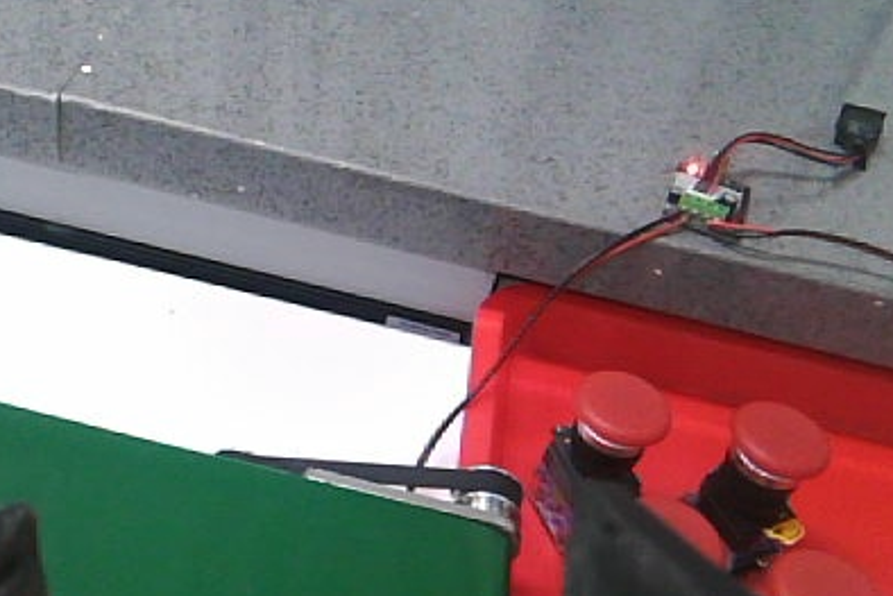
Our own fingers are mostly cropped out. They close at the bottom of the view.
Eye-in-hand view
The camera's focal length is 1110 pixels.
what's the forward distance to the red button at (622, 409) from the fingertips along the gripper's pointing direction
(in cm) 29 cm
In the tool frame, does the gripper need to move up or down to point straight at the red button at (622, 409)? down
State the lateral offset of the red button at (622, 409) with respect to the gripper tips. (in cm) 12 cm right
